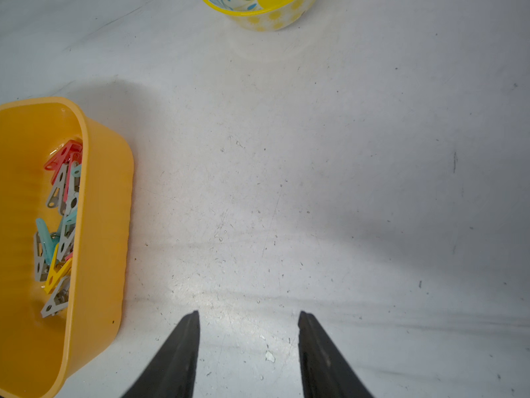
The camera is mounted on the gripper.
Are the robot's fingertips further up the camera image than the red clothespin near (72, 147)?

no

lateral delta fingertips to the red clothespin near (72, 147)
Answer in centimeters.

left by 22

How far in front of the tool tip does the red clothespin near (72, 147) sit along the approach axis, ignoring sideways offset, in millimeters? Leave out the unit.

200

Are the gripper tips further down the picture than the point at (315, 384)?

no

